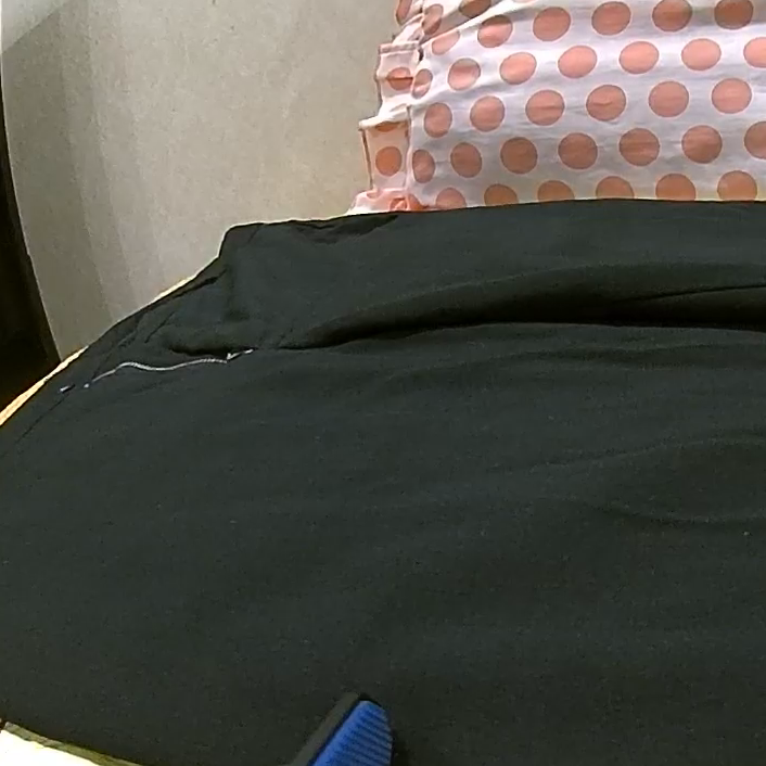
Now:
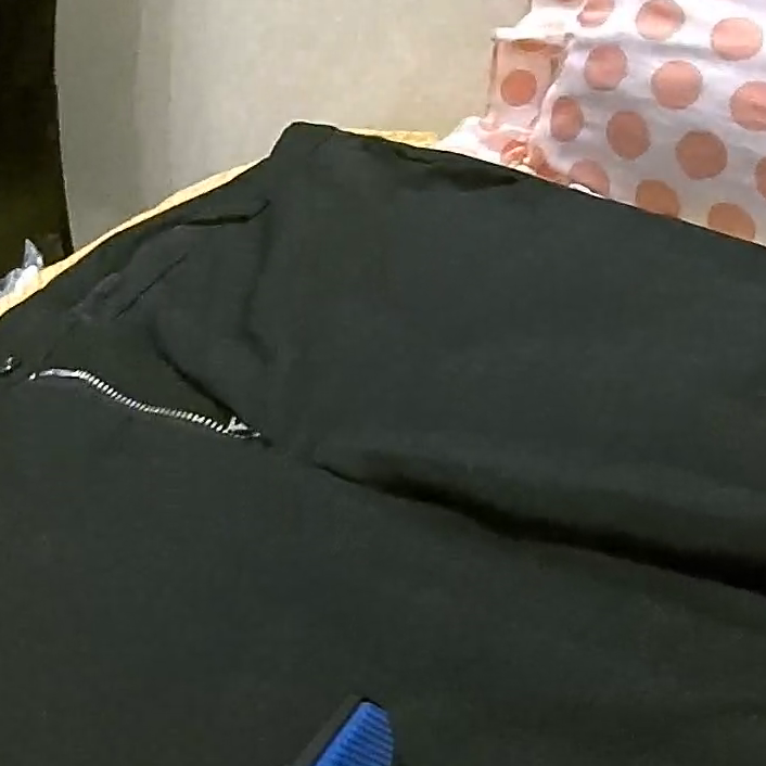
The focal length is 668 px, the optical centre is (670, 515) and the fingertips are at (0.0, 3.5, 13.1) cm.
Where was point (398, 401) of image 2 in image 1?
[326, 308]
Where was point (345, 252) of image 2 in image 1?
[284, 271]
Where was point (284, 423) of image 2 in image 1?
[260, 339]
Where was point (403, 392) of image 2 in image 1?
[328, 305]
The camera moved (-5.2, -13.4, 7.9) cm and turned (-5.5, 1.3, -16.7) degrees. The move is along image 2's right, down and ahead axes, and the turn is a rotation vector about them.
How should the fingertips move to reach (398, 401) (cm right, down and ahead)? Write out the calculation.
In image 1: (326, 308)
Lens distortion: too large to triangulate
Depth ≈ 17.8 cm
Right of the camera ≈ -7.8 cm
Down from the camera ≈ -3.3 cm
From the fingertips = (right, down, depth) - fingertips = (-7.8, -3.3, 17.8) - (0.0, 3.5, 13.1) = (-7.8, -6.8, 4.7) cm
Would closing now pinch that exact spot? no
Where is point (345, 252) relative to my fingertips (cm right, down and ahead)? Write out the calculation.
In image 1: (284, 271)
Lens distortion: too large to triangulate
Depth ≈ 23.0 cm
Right of the camera ≈ -13.0 cm
Down from the camera ≈ -10.6 cm
From the fingertips = (right, down, depth) - fingertips = (-13.0, -10.6, 23.0) - (0.0, 3.5, 13.1) = (-13.0, -14.1, 9.9) cm
Would closing now pinch that exact spot? no
